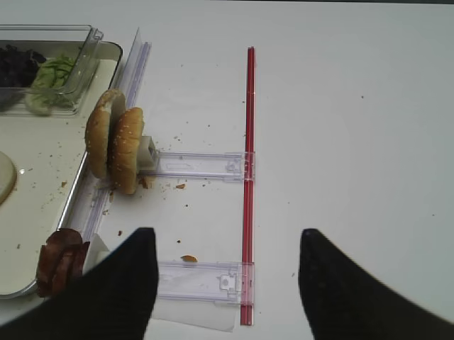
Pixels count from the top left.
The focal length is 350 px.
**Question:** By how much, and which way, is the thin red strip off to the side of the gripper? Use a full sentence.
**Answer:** Laterally, the thin red strip lies away from the gripper tips by 2.3 centimetres right.

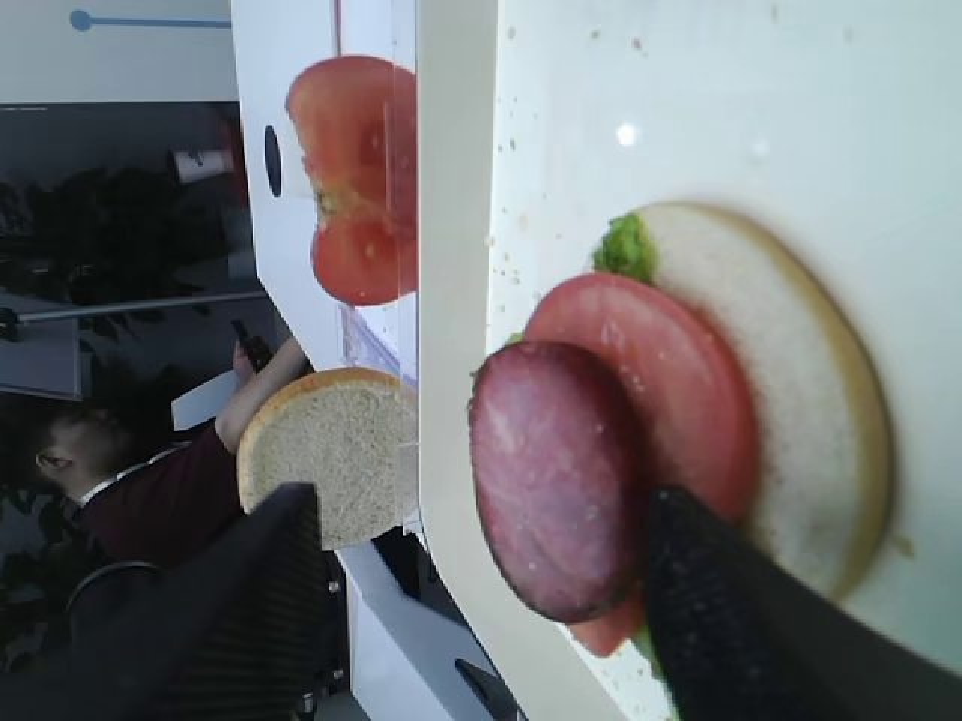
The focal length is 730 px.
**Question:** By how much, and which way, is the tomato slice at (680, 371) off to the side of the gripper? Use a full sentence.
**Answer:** Laterally, the tomato slice at (680, 371) lies away from the gripper tips by 3.7 centimetres right.

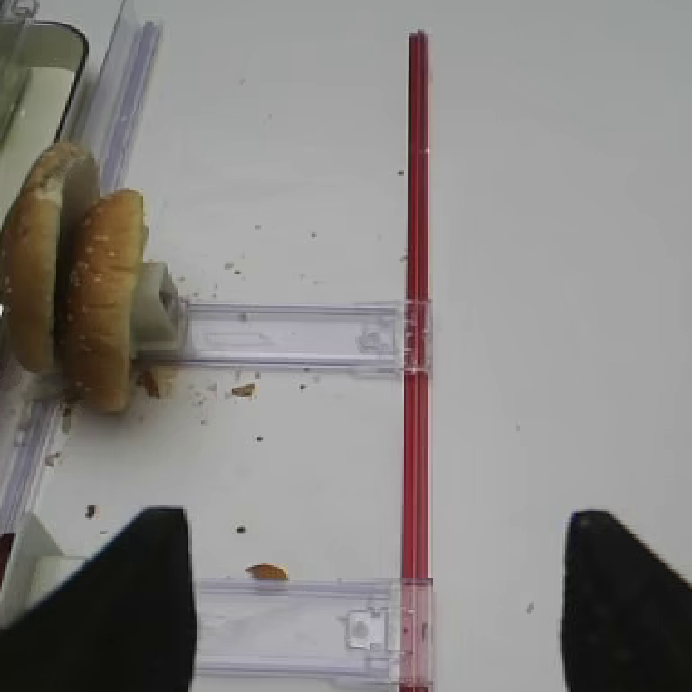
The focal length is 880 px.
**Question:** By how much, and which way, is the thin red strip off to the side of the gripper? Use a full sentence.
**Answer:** Laterally, the thin red strip lies away from the gripper tips by 1.9 centimetres right.

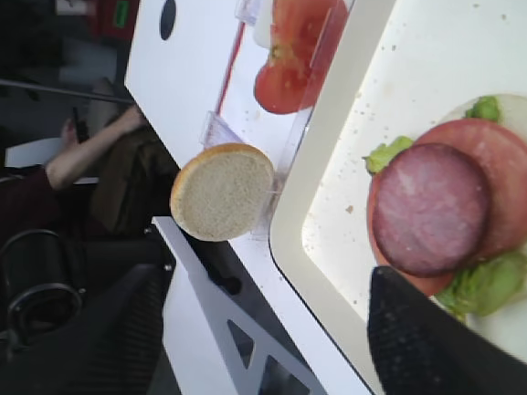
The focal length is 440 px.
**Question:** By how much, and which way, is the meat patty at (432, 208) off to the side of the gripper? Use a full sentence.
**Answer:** Laterally, the meat patty at (432, 208) lies away from the gripper tips by 7.4 centimetres right.

